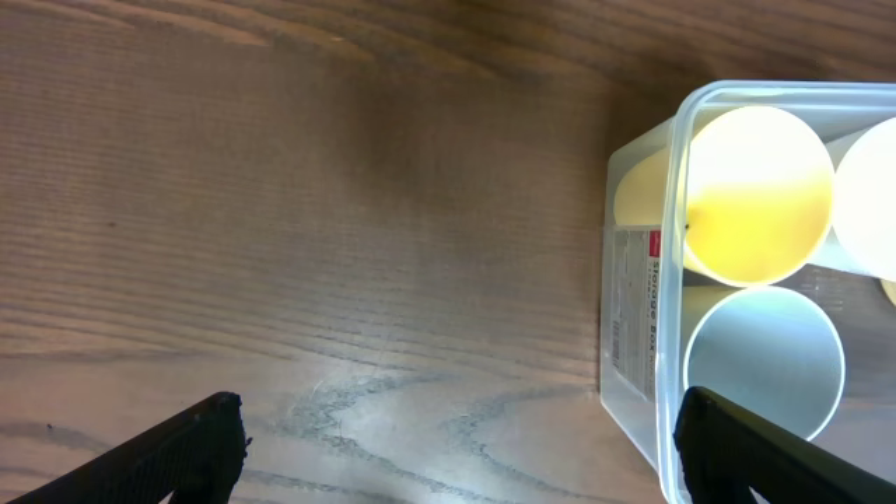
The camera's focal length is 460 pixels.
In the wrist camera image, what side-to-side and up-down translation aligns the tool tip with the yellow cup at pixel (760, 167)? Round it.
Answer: Right by 15 cm, up by 1 cm.
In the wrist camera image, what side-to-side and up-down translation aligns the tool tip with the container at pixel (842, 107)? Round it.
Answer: Right by 17 cm, up by 4 cm.
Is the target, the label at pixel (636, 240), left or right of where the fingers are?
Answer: Right.
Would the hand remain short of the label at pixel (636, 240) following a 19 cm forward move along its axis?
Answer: No.
